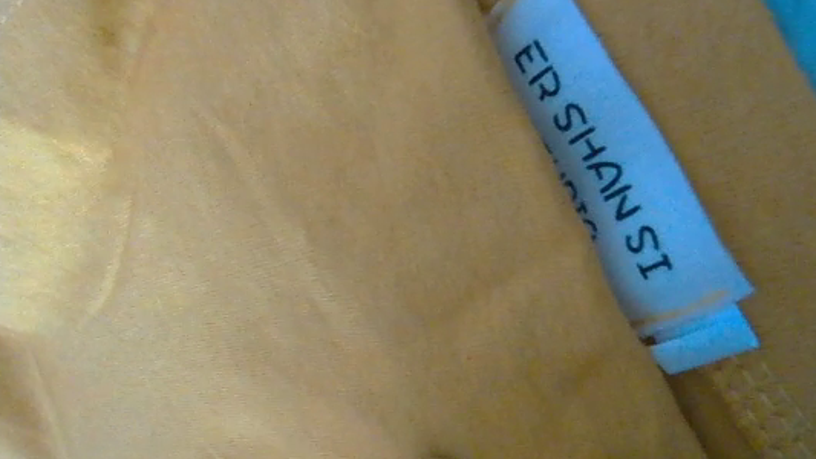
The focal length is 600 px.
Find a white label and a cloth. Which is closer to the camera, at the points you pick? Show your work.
White label: at (671, 273), depth ≈ 7.2 cm
Cloth: at (262, 257), depth ≈ 10.0 cm
Compare the depths: 7.2 < 10.0
Closer to the camera: white label
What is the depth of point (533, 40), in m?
0.073
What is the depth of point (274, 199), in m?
0.096
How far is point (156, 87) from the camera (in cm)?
10.8
